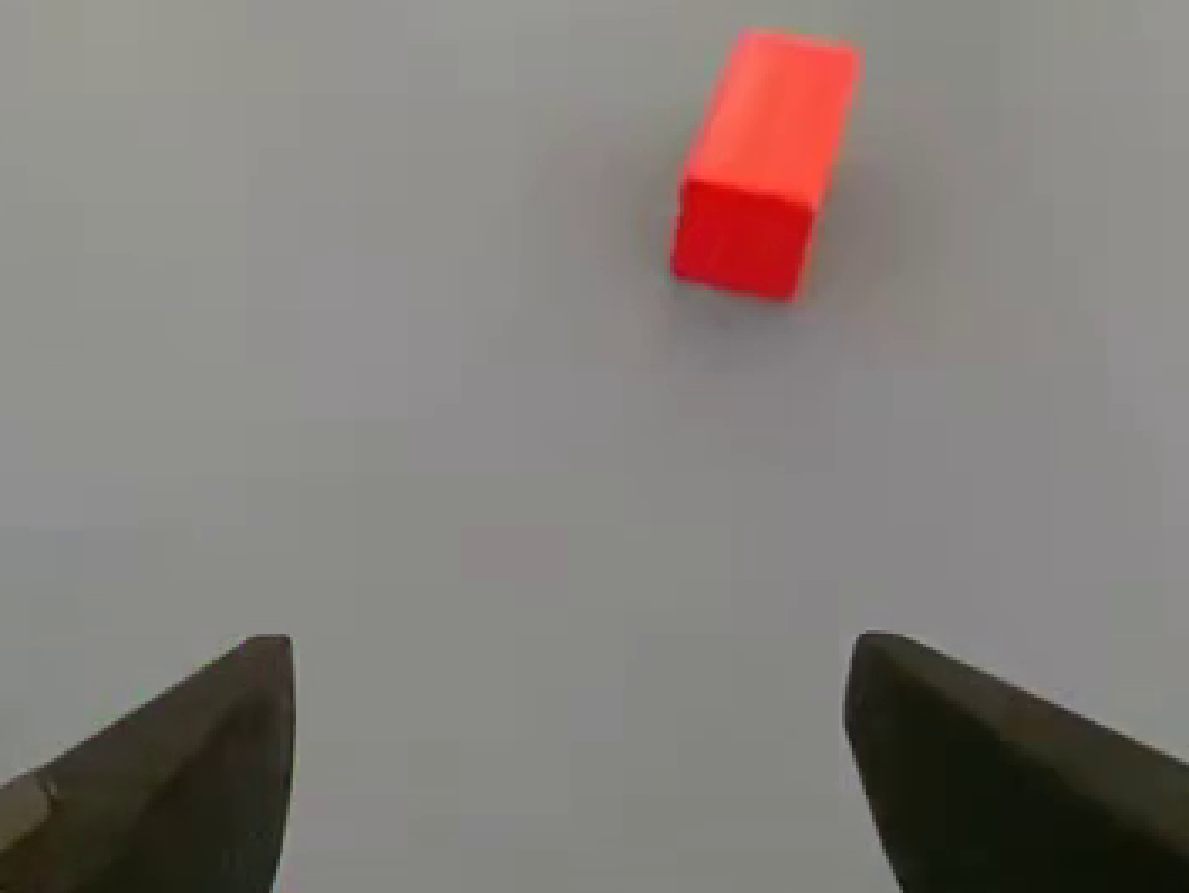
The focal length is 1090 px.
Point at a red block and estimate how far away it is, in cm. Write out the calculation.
Pixel: (779, 112)
Edge pixels: (700, 143), (826, 180)
Size in pixels = sqrt((826 - 700)^2 + (180 - 143)^2) = 131 px
Physical size ≈ 2.8 cm
Distance = focal length * physical size / size in pixels = 1090 * 2.8 / 131 = 23.3 cm
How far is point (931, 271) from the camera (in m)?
0.25
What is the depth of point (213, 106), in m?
0.30
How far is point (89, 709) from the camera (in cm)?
19.5
